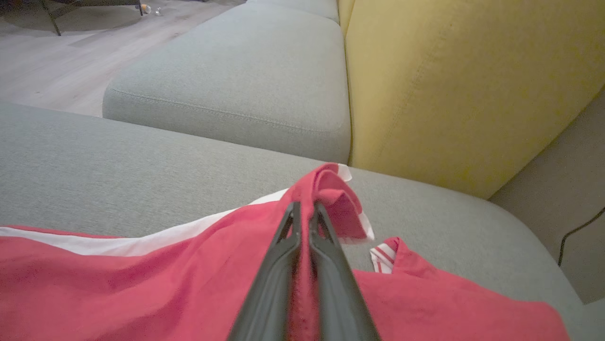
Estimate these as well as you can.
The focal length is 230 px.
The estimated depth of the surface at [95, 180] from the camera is 0.251 metres.
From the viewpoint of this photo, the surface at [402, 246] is 0.232 metres away.
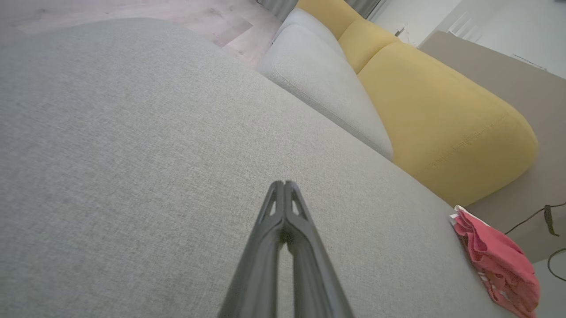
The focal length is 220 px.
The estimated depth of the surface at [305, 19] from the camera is 1.771 metres.
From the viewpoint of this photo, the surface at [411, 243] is 0.324 metres away.
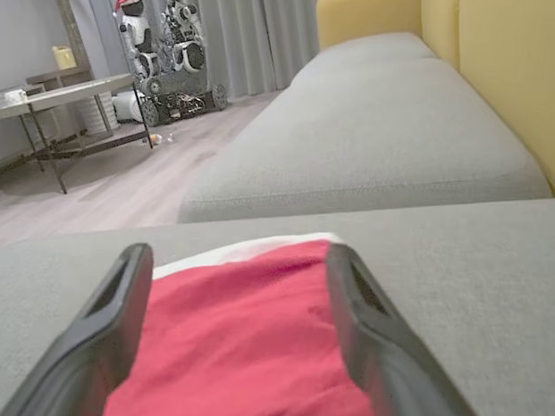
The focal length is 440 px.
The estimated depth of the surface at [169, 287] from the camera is 0.281 metres.
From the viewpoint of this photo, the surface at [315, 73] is 1.745 metres away.
